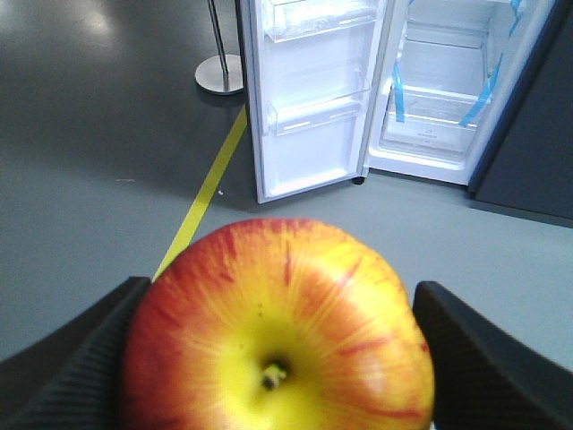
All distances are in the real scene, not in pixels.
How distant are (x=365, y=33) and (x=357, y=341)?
110.6cm

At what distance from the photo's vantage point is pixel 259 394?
0.09 metres

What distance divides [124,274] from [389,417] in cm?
140.7

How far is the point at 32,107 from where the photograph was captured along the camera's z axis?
6.266 ft

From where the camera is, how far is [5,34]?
2.28 metres

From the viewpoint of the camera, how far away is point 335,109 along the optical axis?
48.17 inches

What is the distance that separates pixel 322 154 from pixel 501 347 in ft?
4.34

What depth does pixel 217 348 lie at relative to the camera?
8.9 cm

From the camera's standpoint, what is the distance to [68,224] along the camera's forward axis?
1.50 meters

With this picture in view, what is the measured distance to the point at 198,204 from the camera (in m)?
1.54

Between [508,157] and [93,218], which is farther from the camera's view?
[93,218]

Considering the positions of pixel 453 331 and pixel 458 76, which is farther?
pixel 458 76

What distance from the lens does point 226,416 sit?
0.09 meters

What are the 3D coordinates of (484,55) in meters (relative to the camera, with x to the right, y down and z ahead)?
(0.661, -0.483, 1.479)

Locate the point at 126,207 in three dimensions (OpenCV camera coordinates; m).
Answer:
(-0.552, 0.022, 1.540)

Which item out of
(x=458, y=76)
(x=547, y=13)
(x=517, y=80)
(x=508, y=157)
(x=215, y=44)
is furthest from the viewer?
(x=215, y=44)

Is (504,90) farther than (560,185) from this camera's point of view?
No

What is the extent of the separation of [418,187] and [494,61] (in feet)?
1.52

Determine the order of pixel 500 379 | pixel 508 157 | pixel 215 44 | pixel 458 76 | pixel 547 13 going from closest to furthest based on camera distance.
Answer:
pixel 500 379
pixel 547 13
pixel 508 157
pixel 458 76
pixel 215 44

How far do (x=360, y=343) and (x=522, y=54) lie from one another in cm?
128.9

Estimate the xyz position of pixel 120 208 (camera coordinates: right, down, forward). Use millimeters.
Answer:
(-574, 25, 1541)

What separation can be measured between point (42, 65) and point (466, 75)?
6.124ft

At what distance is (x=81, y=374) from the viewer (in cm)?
7.7
